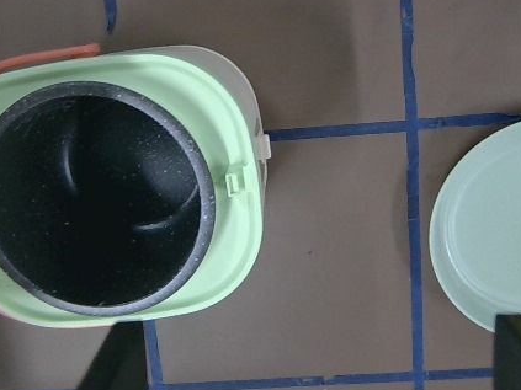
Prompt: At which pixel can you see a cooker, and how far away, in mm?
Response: (x=234, y=92), 349 mm

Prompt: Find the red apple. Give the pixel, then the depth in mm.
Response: I can't see the red apple here.

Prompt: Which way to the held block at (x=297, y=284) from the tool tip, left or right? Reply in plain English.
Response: I can't tell, because I don't see any held block.

